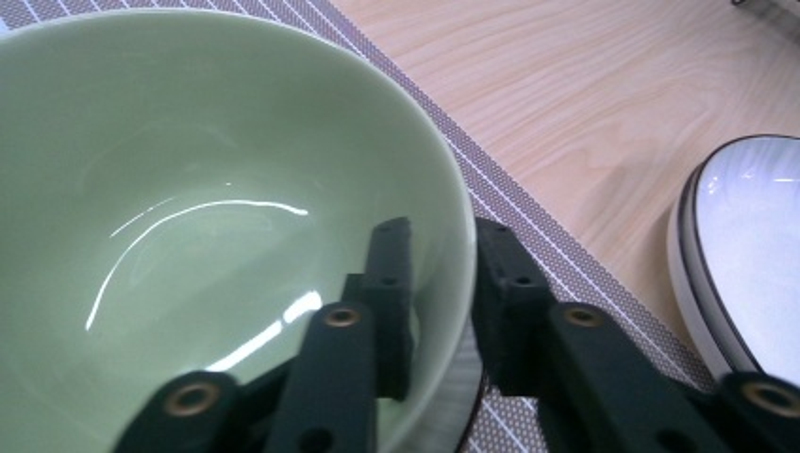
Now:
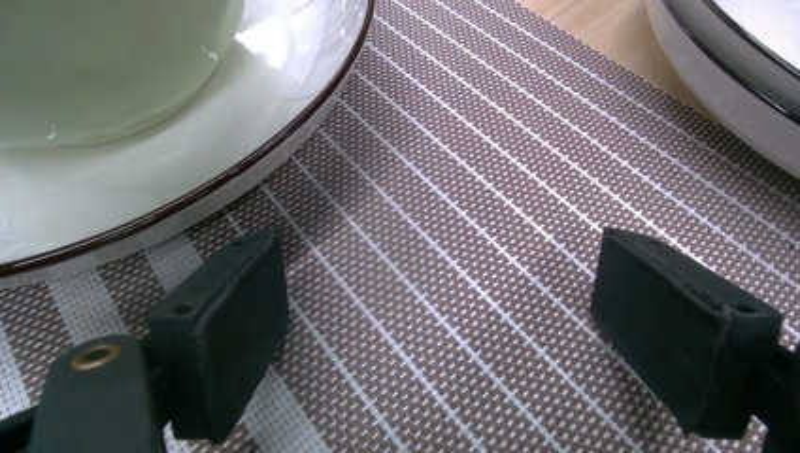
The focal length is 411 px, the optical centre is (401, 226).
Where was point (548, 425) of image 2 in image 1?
out of view
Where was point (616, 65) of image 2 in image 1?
[638, 303]
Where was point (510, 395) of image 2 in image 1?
out of view
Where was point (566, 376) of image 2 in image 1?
out of view
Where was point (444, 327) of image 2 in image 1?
out of view
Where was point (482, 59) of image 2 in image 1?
hidden
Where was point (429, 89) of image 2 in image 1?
hidden
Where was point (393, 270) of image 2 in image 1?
out of view
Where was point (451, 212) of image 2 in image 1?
out of view
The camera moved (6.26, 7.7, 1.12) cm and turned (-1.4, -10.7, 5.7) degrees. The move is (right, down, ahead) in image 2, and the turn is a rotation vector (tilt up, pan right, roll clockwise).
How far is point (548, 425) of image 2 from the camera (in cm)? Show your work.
In image 1: out of view, so can't triangulate
Depth by eye ≈ 9.1 cm
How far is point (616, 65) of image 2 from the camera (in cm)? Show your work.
In image 1: (638, 303)
Lens distortion: small
Corrected for the turn = (638, 303) rotated by (1.4, 10.7, -5.7) degrees = (760, 272)
Parallax in y = 272 − 65 = 207 px
Pixels from centre = 272 − 226 = 46 px
Depth = (focal length × move down − pixels from centre × move ahead) ÷ parallax = (411 × 7.7 − 46 × 1.12) ÷ 207 = (3164.7 − 51.52) ÷ 207 = 3113.18 ÷ 207 = 15.0 cm
